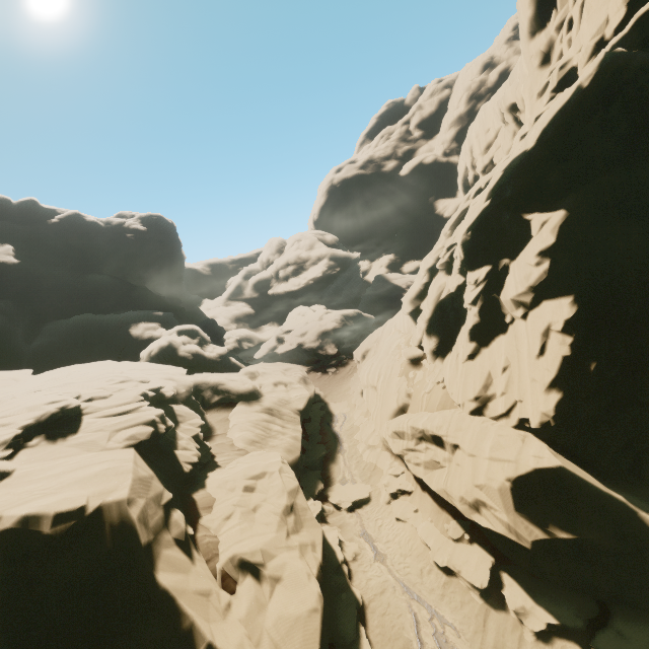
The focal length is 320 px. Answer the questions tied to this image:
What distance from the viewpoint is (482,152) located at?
35875 millimetres

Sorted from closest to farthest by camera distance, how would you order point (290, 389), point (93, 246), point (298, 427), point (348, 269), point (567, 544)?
point (567, 544) → point (298, 427) → point (290, 389) → point (93, 246) → point (348, 269)

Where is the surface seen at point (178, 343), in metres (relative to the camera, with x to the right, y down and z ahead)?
(-15.22, 1.96, 33.94)

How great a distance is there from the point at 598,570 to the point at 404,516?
331 inches

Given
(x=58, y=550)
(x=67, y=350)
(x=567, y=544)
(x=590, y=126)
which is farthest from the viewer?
(x=67, y=350)

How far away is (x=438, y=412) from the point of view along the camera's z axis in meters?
18.4

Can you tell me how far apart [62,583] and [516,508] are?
1512 centimetres

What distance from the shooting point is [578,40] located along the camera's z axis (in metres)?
17.5

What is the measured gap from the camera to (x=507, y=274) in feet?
50.1

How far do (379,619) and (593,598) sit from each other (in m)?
7.94

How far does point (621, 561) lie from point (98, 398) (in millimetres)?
23107

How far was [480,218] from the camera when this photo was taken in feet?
50.8

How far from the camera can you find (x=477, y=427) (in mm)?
15414

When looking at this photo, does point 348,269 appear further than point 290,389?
Yes

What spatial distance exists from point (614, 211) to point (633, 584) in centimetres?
1295

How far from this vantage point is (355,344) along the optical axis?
49.8 meters

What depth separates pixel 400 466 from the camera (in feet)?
68.6

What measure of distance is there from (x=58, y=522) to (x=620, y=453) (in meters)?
19.4

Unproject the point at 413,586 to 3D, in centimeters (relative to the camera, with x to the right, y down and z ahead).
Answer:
(385, 1139, 1409)

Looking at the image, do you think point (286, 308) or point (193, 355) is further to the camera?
point (286, 308)

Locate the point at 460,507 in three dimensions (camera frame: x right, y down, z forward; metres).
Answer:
(6.10, 8.18, 14.51)

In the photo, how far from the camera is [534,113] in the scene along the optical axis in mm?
20219

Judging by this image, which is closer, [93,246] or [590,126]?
[590,126]
